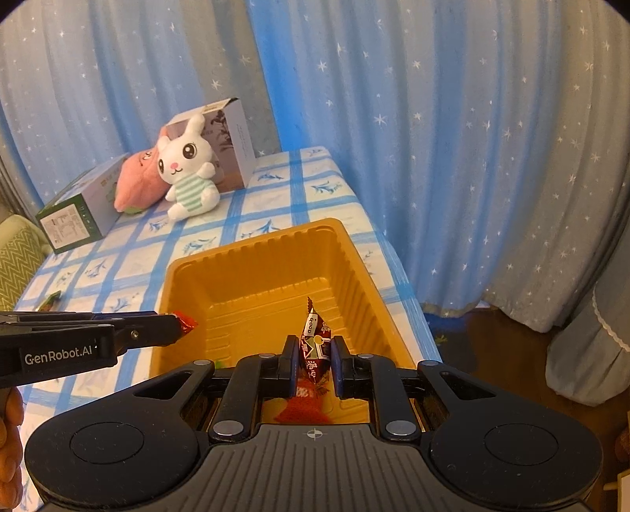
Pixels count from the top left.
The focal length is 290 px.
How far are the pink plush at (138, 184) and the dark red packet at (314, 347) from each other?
0.61 meters.
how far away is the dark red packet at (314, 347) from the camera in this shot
0.13 meters.
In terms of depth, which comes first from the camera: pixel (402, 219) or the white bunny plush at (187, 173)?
The white bunny plush at (187, 173).
